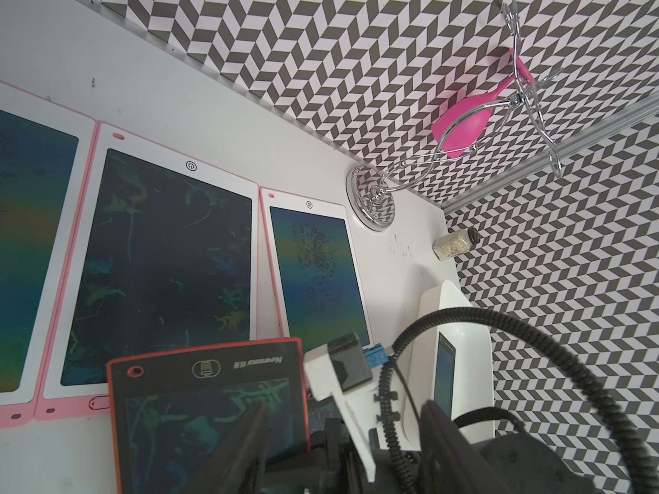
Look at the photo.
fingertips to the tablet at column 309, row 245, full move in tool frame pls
2.9 cm left, 10.8 cm down and 38.0 cm forward.
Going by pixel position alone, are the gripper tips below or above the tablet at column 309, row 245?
Below.
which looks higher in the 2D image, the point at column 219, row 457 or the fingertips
The fingertips.
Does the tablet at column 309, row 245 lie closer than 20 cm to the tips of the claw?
No.
